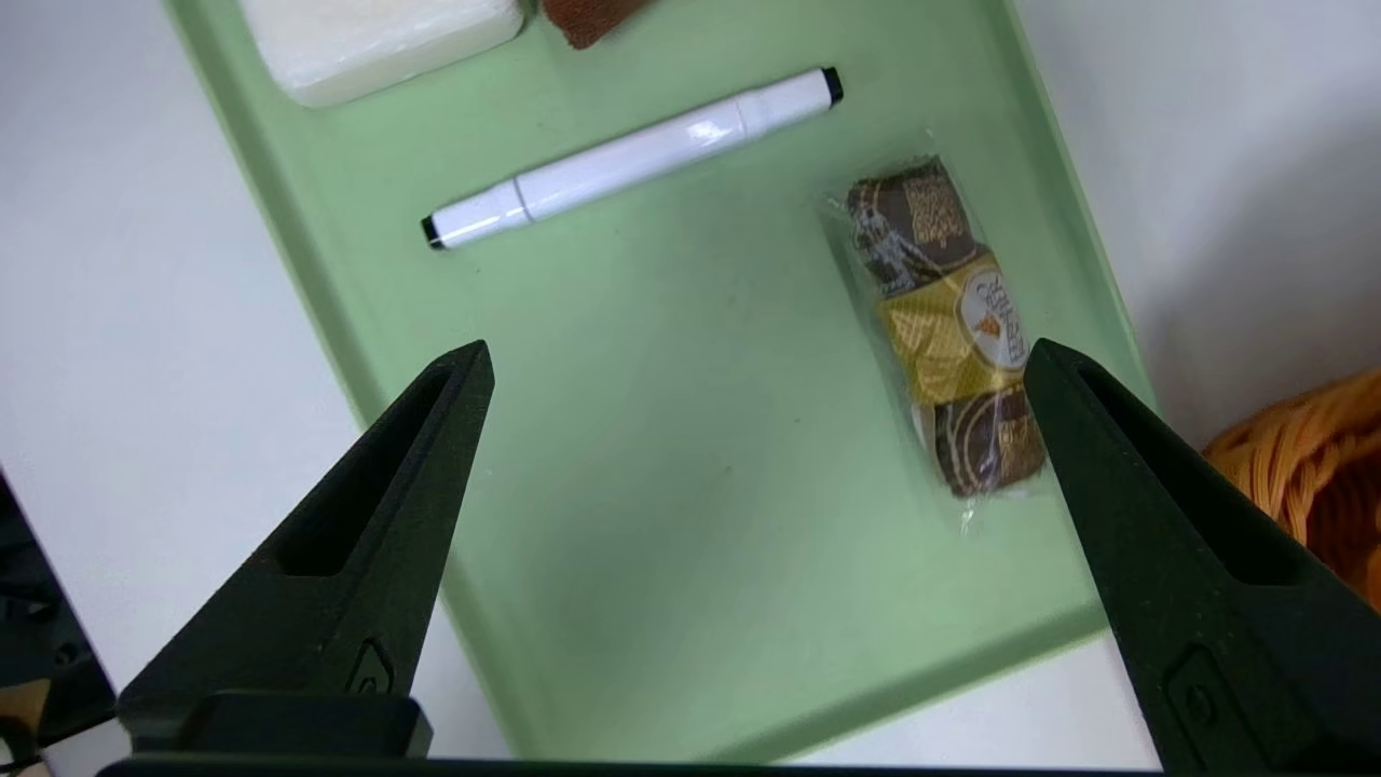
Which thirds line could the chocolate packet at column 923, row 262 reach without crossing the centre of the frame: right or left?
Right.
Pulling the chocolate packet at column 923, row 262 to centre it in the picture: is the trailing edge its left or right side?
Right.
